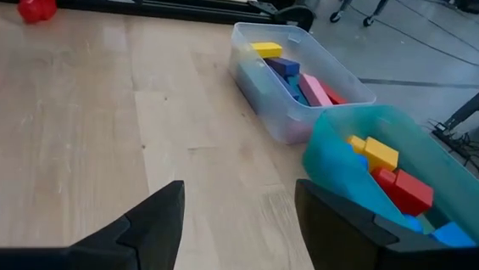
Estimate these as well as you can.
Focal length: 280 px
**Question:** To slide the yellow block at (268, 49) toward the yellow brick at (381, 155), which way should I push it, left or right, from the camera's view?
**Answer:** right

**Question:** After exchanging the two side halves of this picture, would the left half contain the yellow brick at (381, 155)?
**Answer:** yes

**Question:** In the picture, is moving to the teal bin at (336, 171) from the centre a move away from or towards the left edge?
**Answer:** away from

**Question:** After exchanging the two side halves of this picture, would the left half contain the part of the teal bin at (336, 171)?
**Answer:** yes

